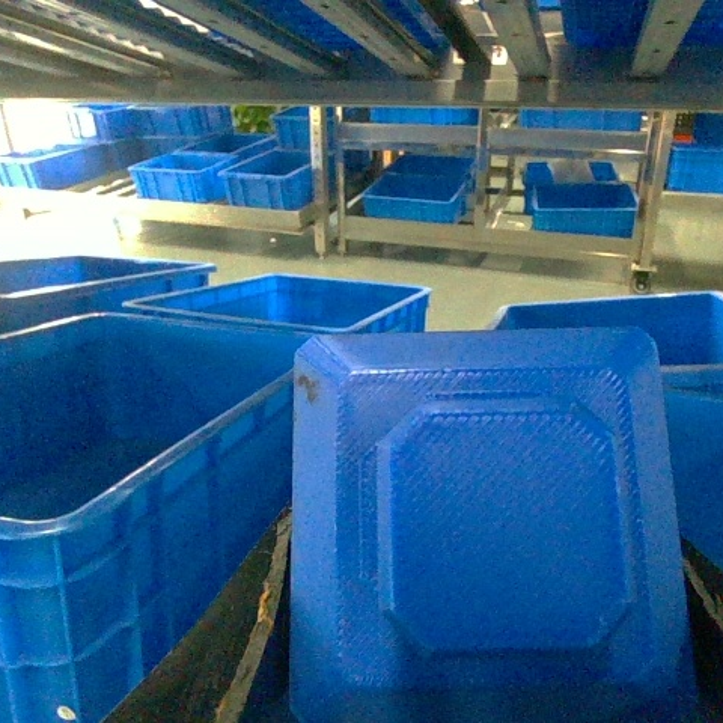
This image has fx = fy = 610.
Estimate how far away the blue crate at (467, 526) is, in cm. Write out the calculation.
True size ≈ 4.3 cm
Edge pixels: (294, 526), (675, 526)
Size in pixels = 675 − 294 = 381 px
Distance from the camera = focal length × true size ÷ size in pixels = 610 × 4.3 ÷ 381 = 6.9 cm
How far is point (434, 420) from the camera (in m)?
0.066
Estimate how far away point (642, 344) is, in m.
0.072
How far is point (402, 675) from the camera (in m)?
0.064
